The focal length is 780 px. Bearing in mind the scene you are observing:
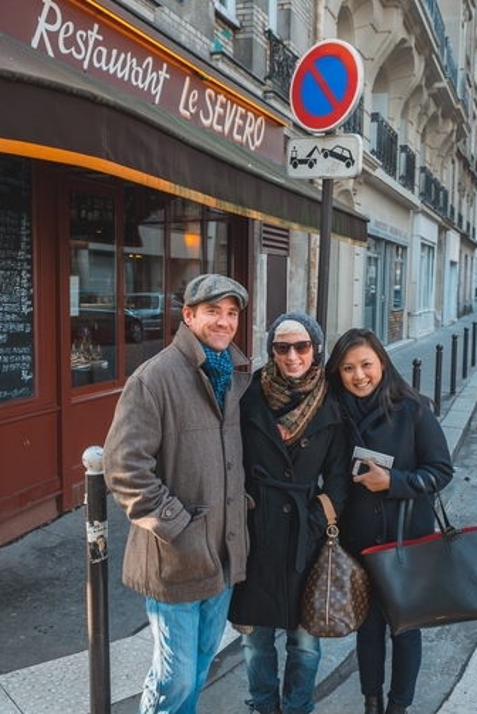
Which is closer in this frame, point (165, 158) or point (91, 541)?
point (91, 541)

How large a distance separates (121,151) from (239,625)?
8.14ft

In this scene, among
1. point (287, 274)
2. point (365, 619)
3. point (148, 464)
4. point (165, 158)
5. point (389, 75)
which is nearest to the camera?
point (148, 464)

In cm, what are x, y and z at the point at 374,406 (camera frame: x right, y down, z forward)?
(52, 19, 293)

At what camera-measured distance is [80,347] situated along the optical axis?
5.99 m

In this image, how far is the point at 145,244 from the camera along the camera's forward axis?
276 inches

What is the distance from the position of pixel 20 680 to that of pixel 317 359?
2.02 m

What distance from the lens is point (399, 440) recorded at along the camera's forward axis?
9.54 ft

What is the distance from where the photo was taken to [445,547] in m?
2.86

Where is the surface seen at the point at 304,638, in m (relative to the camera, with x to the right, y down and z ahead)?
(0.25, 1.05, 2.86)

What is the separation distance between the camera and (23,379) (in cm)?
525

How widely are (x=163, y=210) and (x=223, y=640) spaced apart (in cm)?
438

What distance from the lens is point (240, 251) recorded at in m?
9.36

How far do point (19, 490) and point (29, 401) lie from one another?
0.60 metres

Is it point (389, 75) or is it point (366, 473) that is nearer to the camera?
point (366, 473)

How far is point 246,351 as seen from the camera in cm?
948

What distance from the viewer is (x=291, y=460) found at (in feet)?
9.06

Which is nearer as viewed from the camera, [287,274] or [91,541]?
[91,541]

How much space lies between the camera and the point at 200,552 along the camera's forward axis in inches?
100

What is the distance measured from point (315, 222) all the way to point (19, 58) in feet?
12.4

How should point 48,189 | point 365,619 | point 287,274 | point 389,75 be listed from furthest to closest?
point 389,75 → point 287,274 → point 48,189 → point 365,619

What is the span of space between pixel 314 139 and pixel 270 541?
2659mm

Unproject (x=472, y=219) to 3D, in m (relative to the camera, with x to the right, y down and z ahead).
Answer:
(12.63, -7.42, 41.69)
